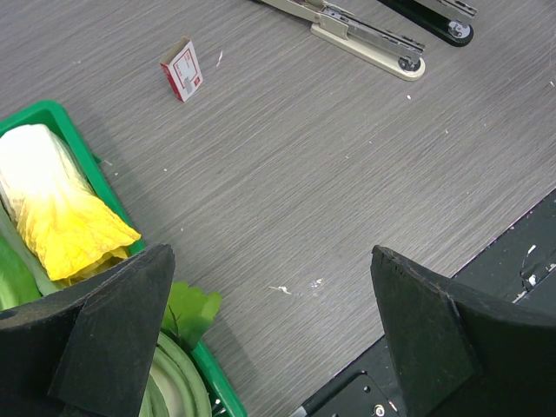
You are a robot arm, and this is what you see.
Can you tell if point 306,231 is more than 600 mm away from the camera? (yes/no)
Answer:
No
which one is more distant point 182,300 or point 469,381
Answer:
Point 182,300
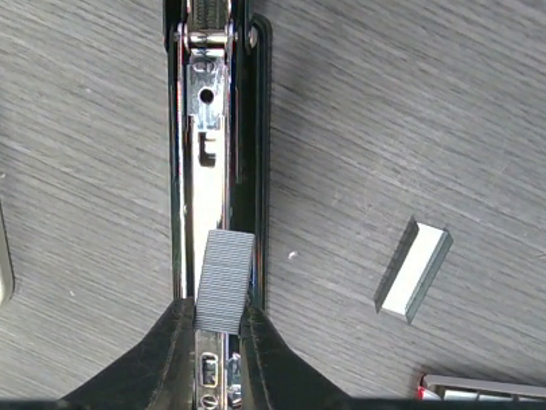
Can you tell if point 375,27 is more than 80 mm away from the camera? (yes/no)
Answer:
Yes
which one is more distant point 206,215 or point 238,331
Answer:
Point 206,215
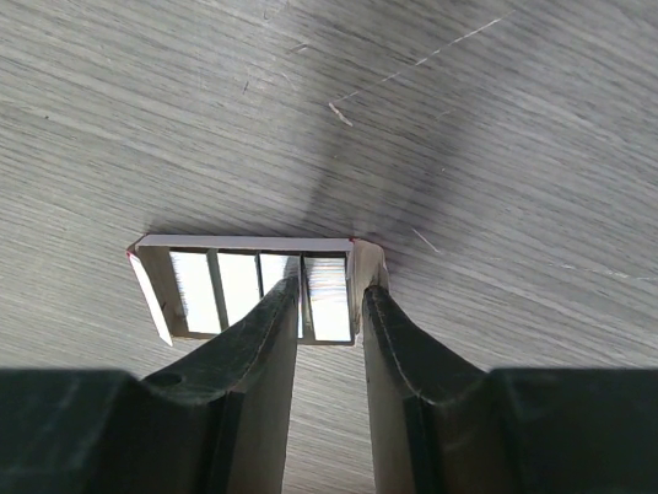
Can you tell if point 263,216 is more than 90 mm away from the camera? (yes/no)
Answer:
Yes
which one is more distant point 638,436 or point 17,364
Answer:
Point 17,364
